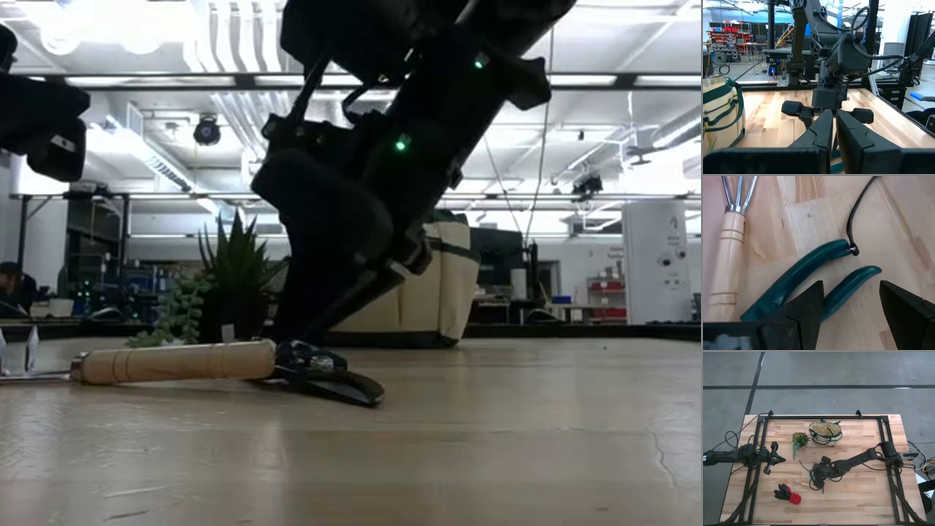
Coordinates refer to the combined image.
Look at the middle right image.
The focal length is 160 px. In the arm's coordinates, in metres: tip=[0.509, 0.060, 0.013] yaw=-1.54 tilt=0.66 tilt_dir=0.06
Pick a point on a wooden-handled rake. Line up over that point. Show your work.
Wooden-handled rake: at (727, 248)
Going straight down, the gripper lands at: (855, 289)
Offset right in the image ~ -0.097 m
Offset up in the image ~ 0.030 m
Image right, in the arm's axes = (cos(yaw), sin(yaw)) = (cos(-1.54), sin(-1.54)) = (0.031, -1.000)
Image up, in the arm's axes = (-sin(yaw), cos(yaw)) = (1.000, 0.031)
Move = offset right * image right + offset up * image up = -0.097 * (0.031, -1.000) + 0.030 * (1.000, 0.031) = (0.027, 0.098) m
Target = tip + move = (0.509, 0.060) + (0.027, 0.098) = (0.536, 0.158) m
Distance to move = sqrt(0.027**2 + 0.098**2) = 0.102 m
Lined up already (within 0.02 m)? 0.102 >= 0.02, so no
